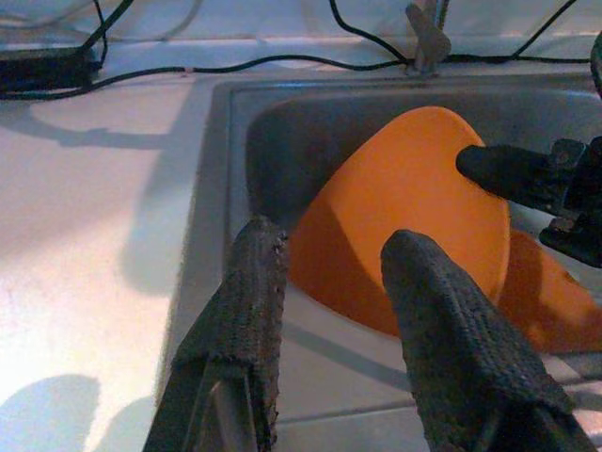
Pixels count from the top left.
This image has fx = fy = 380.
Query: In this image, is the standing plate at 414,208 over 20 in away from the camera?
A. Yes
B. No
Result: B.
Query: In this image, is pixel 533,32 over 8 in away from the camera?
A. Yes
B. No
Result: A.
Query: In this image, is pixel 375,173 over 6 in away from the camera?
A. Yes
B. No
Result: A.
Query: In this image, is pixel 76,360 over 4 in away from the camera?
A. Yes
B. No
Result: A.
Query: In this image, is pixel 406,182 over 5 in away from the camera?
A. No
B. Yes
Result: B.
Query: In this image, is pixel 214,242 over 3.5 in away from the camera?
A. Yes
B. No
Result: A.
